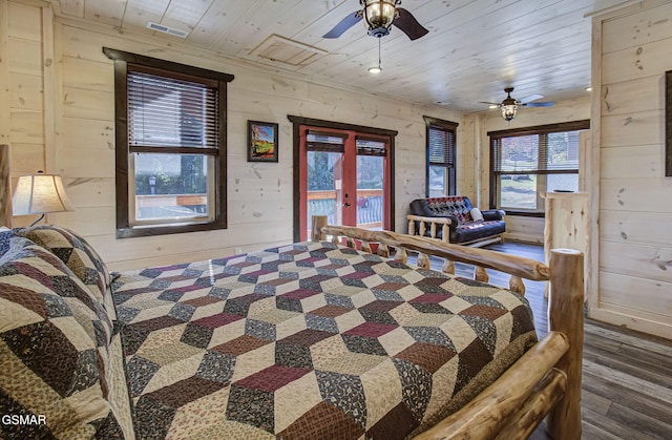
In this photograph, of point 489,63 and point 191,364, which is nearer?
point 191,364

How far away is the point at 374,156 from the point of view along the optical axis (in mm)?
5562

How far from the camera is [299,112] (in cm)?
450

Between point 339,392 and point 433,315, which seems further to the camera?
point 433,315

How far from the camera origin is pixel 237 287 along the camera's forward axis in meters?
1.74

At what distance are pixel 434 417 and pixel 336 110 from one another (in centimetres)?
445

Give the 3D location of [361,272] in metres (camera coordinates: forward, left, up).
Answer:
(2.00, -0.15, -0.30)

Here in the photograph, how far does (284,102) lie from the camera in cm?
433

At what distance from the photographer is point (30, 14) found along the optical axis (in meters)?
2.67

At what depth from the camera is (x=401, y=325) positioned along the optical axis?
51.5 inches

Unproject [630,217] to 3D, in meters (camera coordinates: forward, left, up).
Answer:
(2.88, -2.42, 0.02)

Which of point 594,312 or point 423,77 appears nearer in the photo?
point 594,312

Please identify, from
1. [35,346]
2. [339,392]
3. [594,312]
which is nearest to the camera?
[35,346]

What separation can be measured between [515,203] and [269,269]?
645 cm

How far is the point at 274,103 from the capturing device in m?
4.25

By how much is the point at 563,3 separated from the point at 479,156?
4598 mm

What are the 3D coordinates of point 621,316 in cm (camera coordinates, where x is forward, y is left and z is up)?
(292, -238, -81)

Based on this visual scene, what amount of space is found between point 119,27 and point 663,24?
14.7 feet

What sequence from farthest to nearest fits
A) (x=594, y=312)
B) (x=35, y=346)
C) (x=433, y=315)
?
(x=594, y=312) > (x=433, y=315) > (x=35, y=346)

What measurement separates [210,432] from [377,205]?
508 cm

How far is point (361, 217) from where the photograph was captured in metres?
5.47

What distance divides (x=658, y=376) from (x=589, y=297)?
1030mm

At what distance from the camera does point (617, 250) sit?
9.68 ft
